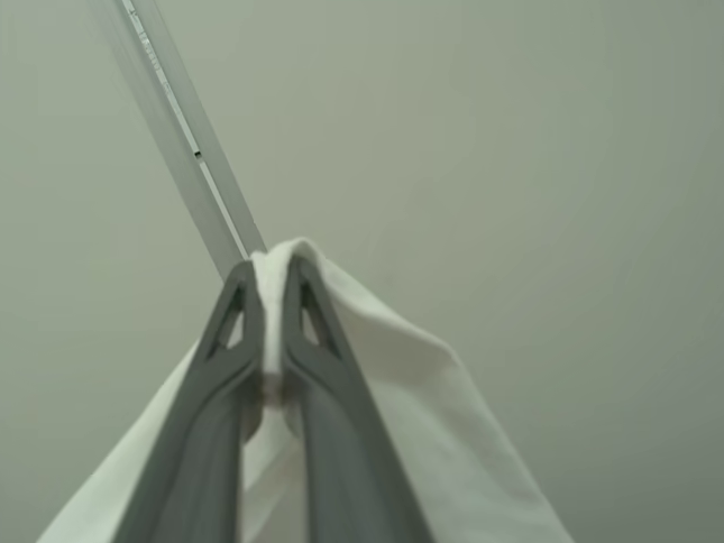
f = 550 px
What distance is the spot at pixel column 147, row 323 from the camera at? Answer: 76.8 cm
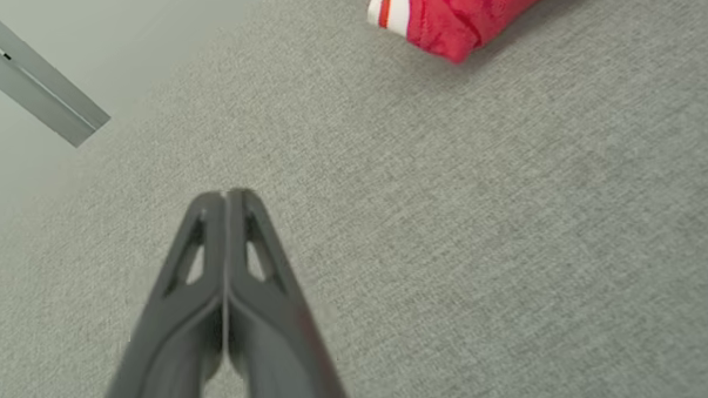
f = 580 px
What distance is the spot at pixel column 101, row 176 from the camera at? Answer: 37.0 cm
